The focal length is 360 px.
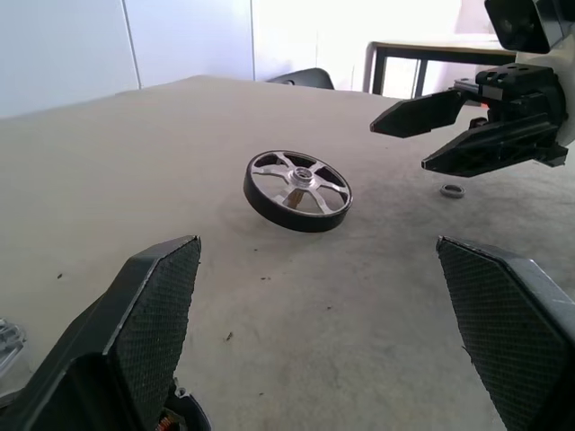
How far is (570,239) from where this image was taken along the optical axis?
0.776 ft

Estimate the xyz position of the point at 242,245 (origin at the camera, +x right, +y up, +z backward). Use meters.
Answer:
(-0.029, -0.017, -0.230)

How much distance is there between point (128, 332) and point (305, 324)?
0.391ft

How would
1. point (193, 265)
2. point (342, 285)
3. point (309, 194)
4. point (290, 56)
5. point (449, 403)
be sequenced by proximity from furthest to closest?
1. point (290, 56)
2. point (309, 194)
3. point (342, 285)
4. point (449, 403)
5. point (193, 265)

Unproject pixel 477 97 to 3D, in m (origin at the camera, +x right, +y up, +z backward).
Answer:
(0.136, 0.088, -0.248)

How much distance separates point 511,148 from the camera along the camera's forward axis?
21.4 centimetres

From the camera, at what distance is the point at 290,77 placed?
3.565ft

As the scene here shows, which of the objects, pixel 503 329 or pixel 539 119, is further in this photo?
pixel 539 119

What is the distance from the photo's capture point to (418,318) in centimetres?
17.4

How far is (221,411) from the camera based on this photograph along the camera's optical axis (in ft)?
0.439

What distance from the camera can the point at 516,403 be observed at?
0.225 feet

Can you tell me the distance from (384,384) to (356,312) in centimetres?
4.1

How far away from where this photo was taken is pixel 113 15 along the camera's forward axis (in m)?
0.620

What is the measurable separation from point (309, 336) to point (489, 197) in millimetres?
214

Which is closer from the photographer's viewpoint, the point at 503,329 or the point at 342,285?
the point at 503,329

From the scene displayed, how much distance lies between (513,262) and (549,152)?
19.8 centimetres

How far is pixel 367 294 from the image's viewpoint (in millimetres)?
189

